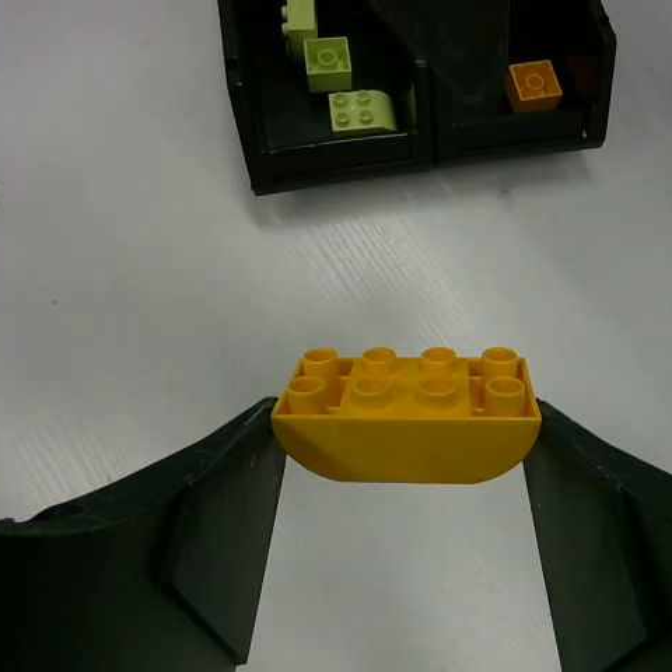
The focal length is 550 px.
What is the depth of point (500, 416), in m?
0.128
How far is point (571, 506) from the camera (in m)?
0.102
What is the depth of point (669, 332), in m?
0.365
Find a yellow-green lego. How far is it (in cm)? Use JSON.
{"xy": [359, 112], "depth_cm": 37.7}
